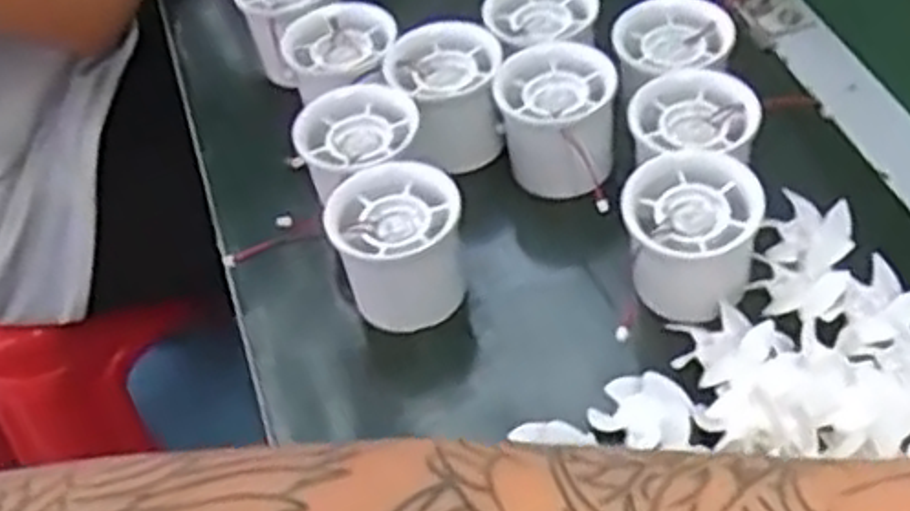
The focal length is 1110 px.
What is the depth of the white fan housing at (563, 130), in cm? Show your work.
Opposite edges: (555, 41), (555, 199)
Real size ≈ 7.6 cm
Apparent size = 199 - 41 = 158 px
Depth = focal length * real size / apparent size = 1110 * 7.6 / 158 = 53.4 cm
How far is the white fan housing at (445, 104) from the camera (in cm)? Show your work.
Opposite edges: (448, 20), (448, 174)
Real size ≈ 7.5 cm
Apparent size = 174 - 20 = 154 px
Depth = focal length * real size / apparent size = 1110 * 7.5 / 154 = 54.1 cm
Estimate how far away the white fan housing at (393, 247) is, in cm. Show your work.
Opposite edges: (394, 160), (393, 333)
Real size ≈ 7.6 cm
Apparent size = sqrt((394 - 393)^2 + (333 - 160)^2) = 173 px
Depth = focal length * real size / apparent size = 1110 * 7.6 / 173 = 48.8 cm
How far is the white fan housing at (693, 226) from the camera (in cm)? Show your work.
Opposite edges: (693, 150), (693, 324)
Real size ≈ 7.3 cm
Apparent size = 324 - 150 = 174 px
Depth = focal length * real size / apparent size = 1110 * 7.3 / 174 = 46.6 cm
